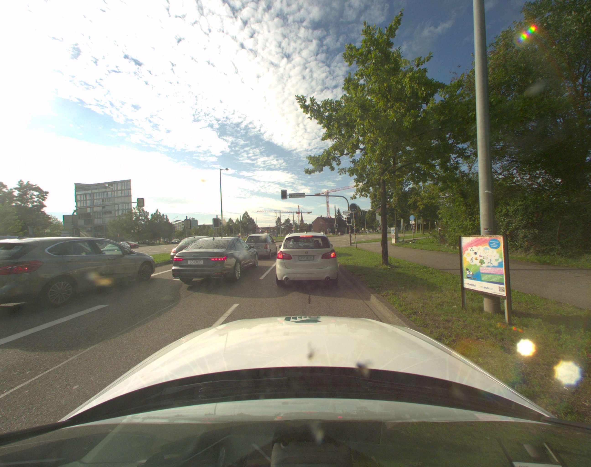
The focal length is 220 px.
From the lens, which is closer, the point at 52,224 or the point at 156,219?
the point at 52,224

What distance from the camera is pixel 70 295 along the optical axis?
17.1ft

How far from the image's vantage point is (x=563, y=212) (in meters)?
6.83

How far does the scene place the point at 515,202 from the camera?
8.41 meters

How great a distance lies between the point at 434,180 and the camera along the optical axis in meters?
8.56

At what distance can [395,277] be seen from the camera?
247 inches

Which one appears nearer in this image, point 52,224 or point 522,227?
point 522,227

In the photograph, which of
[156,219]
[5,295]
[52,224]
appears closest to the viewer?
[5,295]

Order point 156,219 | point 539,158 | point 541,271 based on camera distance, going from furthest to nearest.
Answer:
point 156,219 > point 539,158 > point 541,271

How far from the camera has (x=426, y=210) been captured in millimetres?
37353

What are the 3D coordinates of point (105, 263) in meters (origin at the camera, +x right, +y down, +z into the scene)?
(-5.38, 0.87, 6.13)

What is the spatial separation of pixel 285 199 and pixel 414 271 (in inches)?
693

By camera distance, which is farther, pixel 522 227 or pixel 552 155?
pixel 522 227

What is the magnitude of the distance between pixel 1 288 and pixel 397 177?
11.6 metres

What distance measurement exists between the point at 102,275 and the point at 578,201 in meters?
14.2

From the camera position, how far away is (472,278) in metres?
3.58

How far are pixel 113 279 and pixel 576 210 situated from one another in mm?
13947

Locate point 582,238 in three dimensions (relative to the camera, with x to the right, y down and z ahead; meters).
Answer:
(8.26, 0.18, 6.45)

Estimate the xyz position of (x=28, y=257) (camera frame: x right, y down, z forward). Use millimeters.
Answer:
(-5535, 513, 4519)

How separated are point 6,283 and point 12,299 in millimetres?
324

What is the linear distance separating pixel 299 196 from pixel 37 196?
64713 mm

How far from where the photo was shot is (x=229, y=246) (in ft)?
23.2

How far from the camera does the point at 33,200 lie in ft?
160
